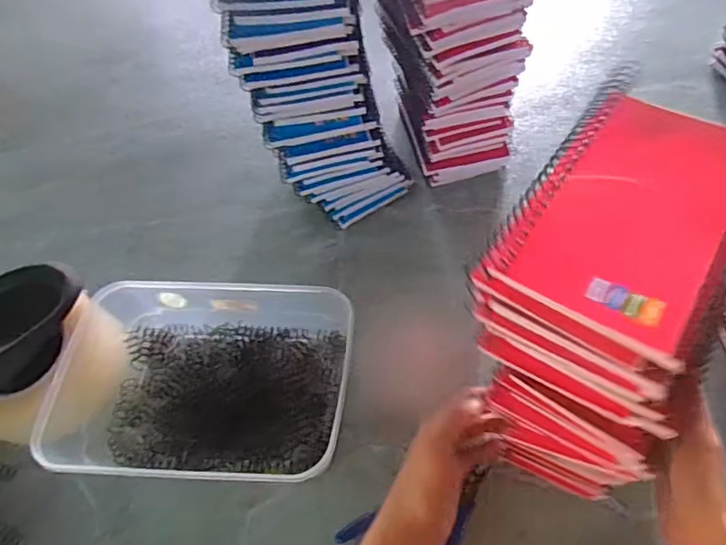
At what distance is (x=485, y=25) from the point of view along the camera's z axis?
42.8 centimetres

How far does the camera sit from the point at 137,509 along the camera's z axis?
495 mm

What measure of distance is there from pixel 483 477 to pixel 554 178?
290 millimetres

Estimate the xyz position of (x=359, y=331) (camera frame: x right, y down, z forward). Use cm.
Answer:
(0.2, 5.4, 51.0)

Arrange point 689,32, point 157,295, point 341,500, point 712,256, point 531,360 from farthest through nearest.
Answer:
point 689,32 → point 157,295 → point 341,500 → point 531,360 → point 712,256

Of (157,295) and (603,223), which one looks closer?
(603,223)

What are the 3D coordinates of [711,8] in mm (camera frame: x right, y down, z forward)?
(491, -373, 684)

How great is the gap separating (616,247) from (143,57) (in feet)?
2.665

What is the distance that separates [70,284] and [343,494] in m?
0.311

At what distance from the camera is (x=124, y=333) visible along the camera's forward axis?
1.830 ft

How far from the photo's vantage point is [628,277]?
0.214 metres

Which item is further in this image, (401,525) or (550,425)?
(401,525)

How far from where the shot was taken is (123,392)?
544 millimetres

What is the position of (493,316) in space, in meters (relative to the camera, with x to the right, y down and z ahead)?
(0.063, 0.020, 0.248)

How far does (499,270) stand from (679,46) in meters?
0.646

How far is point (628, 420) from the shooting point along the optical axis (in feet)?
0.790

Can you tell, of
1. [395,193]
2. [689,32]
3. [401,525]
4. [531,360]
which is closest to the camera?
[531,360]

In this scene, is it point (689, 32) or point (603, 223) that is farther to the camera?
point (689, 32)

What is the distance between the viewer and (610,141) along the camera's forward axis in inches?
9.97

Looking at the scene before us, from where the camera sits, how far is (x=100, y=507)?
501 mm

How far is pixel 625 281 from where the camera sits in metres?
0.213

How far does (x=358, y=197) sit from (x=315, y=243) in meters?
0.068
